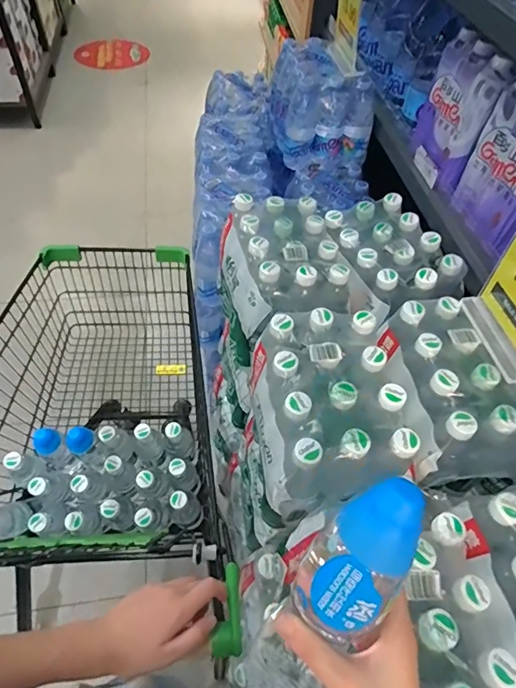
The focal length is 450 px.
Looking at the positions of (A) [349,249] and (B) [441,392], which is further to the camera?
(A) [349,249]

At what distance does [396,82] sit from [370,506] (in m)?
1.109

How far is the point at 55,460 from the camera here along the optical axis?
3.466 ft

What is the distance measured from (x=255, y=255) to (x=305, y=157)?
20.85 inches

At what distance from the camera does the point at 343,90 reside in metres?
1.044

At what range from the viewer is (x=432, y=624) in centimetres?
41.5

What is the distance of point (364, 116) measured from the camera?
43.09 inches

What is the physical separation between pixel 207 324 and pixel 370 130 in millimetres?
640

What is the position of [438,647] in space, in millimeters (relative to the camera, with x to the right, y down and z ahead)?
(163, 275, 408)

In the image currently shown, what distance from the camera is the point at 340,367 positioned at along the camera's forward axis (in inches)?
23.64

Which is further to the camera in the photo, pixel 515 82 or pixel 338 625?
pixel 515 82

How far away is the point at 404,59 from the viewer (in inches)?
41.28

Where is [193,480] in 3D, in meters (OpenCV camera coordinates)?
(-0.151, 0.321, 1.059)

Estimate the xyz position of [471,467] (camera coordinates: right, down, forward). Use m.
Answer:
(0.275, 0.160, 0.580)

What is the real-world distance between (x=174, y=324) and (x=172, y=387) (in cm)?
19.6

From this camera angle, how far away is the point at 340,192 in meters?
1.099

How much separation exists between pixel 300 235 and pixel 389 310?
201 millimetres

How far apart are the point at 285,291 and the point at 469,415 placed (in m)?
0.346

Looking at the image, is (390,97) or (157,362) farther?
(157,362)

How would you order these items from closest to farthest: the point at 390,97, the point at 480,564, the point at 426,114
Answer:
1. the point at 480,564
2. the point at 426,114
3. the point at 390,97

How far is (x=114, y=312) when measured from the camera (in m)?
1.308

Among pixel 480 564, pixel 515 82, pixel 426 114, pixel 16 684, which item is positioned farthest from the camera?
pixel 426 114

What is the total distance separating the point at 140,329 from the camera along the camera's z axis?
134.4cm
